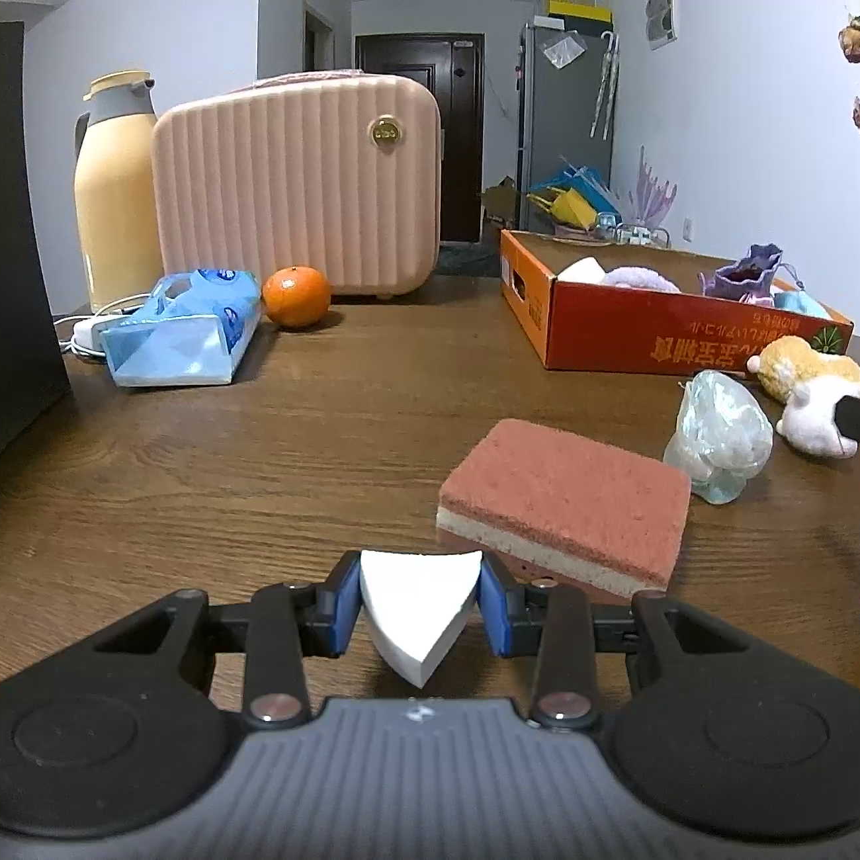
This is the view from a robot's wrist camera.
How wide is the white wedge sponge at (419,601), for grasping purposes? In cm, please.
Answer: About 2.6 cm.
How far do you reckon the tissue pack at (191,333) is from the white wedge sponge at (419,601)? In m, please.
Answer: About 0.280 m.
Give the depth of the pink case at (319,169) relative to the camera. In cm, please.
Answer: About 41.6 cm.
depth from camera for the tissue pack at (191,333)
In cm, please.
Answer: About 31.8 cm.
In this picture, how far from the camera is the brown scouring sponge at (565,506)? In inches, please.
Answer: About 7.4 in.
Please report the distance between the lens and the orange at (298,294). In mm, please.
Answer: About 415 mm.
